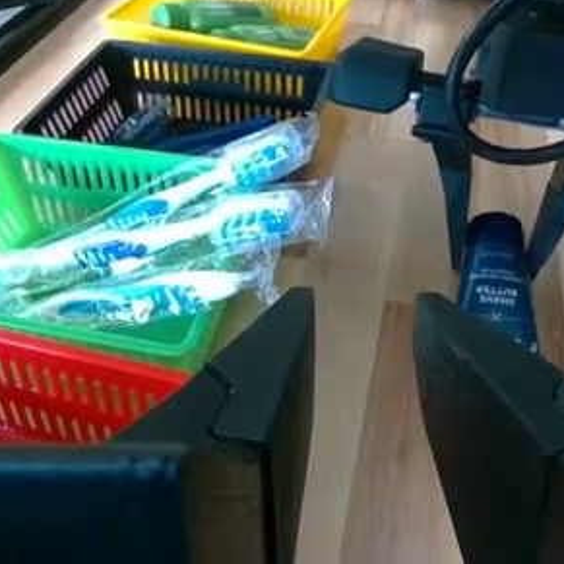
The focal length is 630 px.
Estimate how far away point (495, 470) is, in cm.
7.1
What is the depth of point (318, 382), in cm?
27.9
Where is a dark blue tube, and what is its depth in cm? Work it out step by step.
Pixel: (495, 291)
Opposite edges: (460, 289), (527, 280)
Size in the image = sqrt((527 - 460)**2 + (289 - 280)**2) = 68 px
Real size ~ 3.1 cm
Distance from the camera = focal length * real size / size in the image = 630 * 3.1 / 68 = 28.7 cm
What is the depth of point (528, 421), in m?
0.06
